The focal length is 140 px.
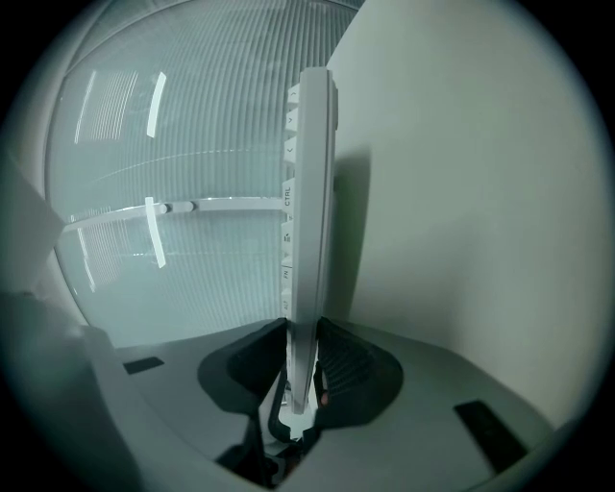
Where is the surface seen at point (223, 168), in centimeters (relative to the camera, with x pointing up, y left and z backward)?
(21.2, 23.9, -34.8)

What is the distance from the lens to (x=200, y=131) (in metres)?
0.29

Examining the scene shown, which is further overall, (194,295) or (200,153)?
(194,295)

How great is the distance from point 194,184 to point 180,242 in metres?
0.19

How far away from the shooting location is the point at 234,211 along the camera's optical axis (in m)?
0.40

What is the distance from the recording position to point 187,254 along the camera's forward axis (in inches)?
15.59

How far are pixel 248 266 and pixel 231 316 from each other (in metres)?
0.24

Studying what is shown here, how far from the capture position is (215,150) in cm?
32.7

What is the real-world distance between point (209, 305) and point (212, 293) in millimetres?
63

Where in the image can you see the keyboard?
(311, 192)

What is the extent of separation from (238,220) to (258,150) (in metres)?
0.21

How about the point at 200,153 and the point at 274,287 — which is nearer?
the point at 200,153

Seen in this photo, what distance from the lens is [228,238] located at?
416mm

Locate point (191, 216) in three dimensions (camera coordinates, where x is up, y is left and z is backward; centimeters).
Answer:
(8.3, 35.2, -36.6)

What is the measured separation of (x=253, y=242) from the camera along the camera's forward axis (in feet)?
1.45

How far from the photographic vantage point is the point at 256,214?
0.41 metres

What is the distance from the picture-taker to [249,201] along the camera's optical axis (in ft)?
1.23
